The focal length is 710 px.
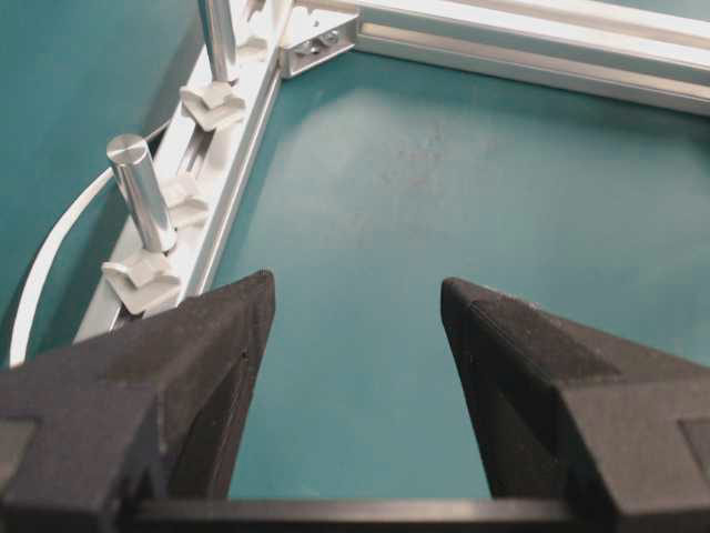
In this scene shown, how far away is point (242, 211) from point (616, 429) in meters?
0.225

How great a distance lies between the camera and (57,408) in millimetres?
87

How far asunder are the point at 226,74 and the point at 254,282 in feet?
0.515

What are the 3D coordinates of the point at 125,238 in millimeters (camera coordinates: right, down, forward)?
(-77, -8, 250)

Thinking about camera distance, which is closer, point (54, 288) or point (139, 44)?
point (54, 288)

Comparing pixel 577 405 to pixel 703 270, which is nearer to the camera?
pixel 577 405

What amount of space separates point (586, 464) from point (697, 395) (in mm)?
21

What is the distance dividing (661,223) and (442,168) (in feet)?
0.316

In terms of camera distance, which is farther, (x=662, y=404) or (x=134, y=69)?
(x=134, y=69)

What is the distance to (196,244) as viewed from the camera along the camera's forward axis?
25.1 centimetres

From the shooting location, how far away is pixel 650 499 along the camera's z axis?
2.84 inches

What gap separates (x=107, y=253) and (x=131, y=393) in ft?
0.672

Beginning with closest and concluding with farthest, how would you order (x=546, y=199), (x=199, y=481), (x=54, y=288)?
(x=199, y=481)
(x=54, y=288)
(x=546, y=199)

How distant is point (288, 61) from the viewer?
1.026 ft

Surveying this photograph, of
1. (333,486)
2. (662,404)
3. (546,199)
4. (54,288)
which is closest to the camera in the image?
(662,404)

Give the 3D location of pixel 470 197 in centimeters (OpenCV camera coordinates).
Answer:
(5.5, -2.8, 30.3)

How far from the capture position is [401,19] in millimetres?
317

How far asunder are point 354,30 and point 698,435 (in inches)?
10.87

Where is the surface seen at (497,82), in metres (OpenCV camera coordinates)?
(0.074, -0.085, 0.335)

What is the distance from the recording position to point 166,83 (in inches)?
12.87

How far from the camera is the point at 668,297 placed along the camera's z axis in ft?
0.929

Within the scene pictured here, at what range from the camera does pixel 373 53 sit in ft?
1.115

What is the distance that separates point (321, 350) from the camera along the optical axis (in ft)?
0.871
